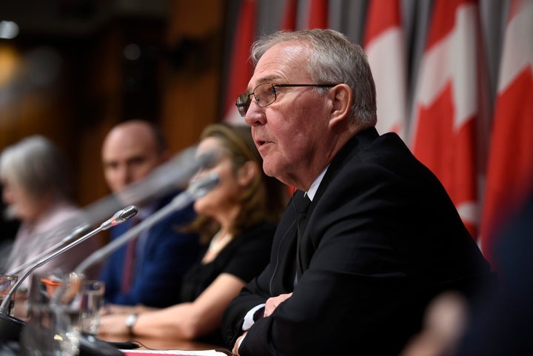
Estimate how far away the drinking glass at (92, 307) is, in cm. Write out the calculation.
Edge pixels: (93, 280), (91, 334)
Physical size parallel to the image plane ≈ 16.4 cm
Apparent size = sqrt((93 - 91)^2 + (334 - 280)^2) = 54 px
Focal length ≈ 750 px
Distance = focal length * physical size / apparent size = 750 * 16.4 / 54 = 227.8 cm
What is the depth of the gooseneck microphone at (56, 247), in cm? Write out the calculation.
Edge pixels: (9, 275), (90, 224)
Physical size parallel to the image plane ≈ 27.4 cm
Apparent size = sqrt((90 - 9)^2 + (275 - 224)^2) = 96 px
Distance = focal length * physical size / apparent size = 750 * 27.4 / 96 = 214.1 cm
